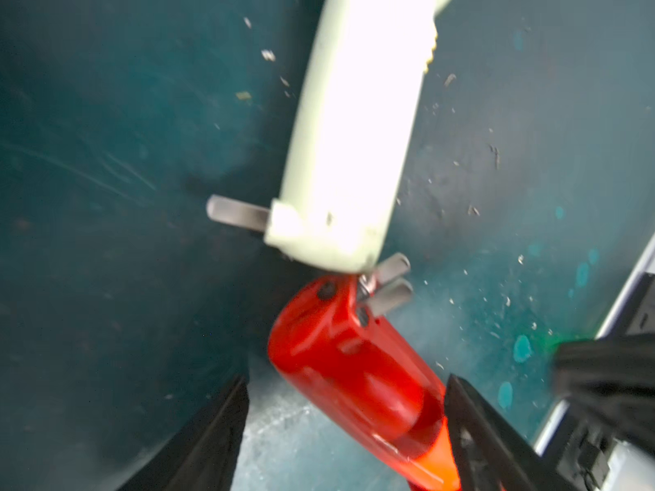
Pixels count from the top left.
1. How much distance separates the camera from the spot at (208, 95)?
around 9.1 cm
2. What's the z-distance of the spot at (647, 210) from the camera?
around 21.8 cm
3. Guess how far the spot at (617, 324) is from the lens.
around 21.1 cm
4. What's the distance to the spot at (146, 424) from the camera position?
around 9.5 cm
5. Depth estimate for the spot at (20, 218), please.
around 7.9 cm
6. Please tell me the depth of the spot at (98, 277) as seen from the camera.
around 8.6 cm
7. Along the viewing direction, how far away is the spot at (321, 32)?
around 8.1 cm
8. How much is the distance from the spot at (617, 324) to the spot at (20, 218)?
around 35.2 cm
